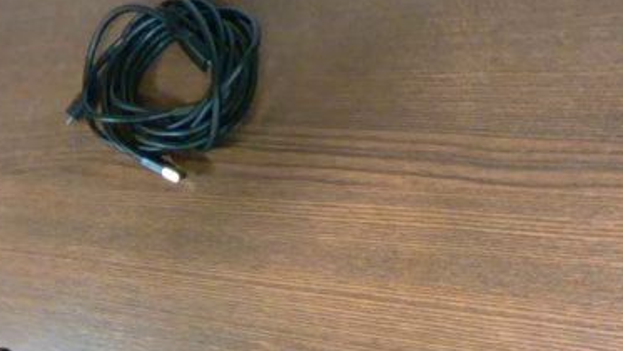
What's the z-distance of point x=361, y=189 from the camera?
33.6 centimetres
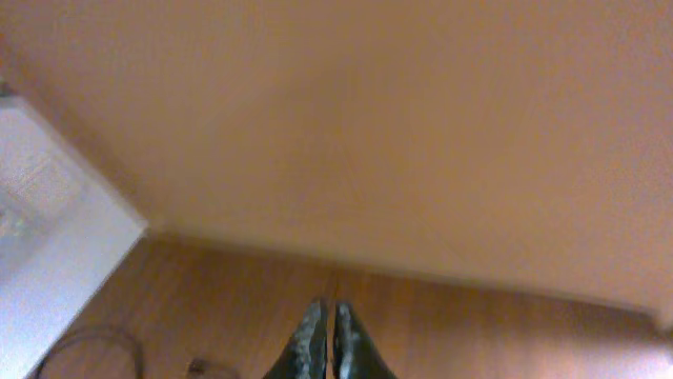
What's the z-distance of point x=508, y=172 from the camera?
32.9 centimetres
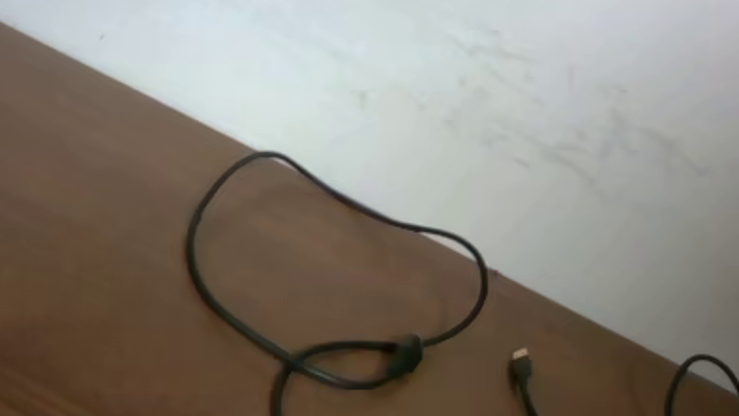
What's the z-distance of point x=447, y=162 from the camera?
61.5 centimetres
